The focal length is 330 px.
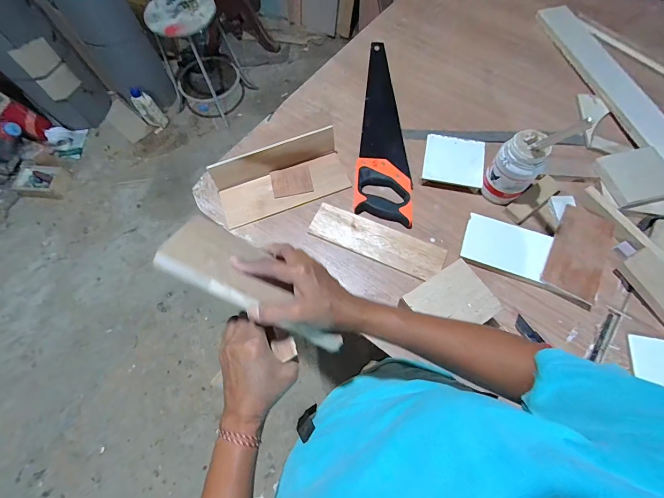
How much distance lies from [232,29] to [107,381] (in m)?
1.970

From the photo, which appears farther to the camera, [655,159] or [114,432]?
[114,432]

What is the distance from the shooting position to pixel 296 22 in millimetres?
2107

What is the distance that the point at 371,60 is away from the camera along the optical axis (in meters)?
0.845

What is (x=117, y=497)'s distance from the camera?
44.43 inches

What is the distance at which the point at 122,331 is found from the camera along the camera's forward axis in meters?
1.352

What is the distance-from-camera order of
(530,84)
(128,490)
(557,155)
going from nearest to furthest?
(557,155)
(530,84)
(128,490)

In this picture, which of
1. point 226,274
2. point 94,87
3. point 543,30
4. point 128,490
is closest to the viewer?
point 226,274

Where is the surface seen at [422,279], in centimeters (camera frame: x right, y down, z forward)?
(16.3, 5.5, 59.4)

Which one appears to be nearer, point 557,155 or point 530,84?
point 557,155

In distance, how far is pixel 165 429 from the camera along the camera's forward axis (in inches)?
48.10

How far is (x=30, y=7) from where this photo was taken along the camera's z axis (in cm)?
138.0

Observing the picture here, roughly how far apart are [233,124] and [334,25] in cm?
95.6

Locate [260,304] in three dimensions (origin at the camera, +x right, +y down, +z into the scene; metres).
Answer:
(-0.072, 0.056, 0.331)

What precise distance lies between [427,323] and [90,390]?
1.460 metres

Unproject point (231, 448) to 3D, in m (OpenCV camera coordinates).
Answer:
(-0.098, 0.194, 0.320)

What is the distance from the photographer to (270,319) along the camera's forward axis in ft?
1.059

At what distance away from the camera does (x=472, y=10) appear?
37.99 inches

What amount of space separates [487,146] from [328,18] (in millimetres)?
1844

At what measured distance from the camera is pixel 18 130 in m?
1.570

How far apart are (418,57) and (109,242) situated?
149.1 cm

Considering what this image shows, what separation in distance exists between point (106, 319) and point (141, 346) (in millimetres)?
198
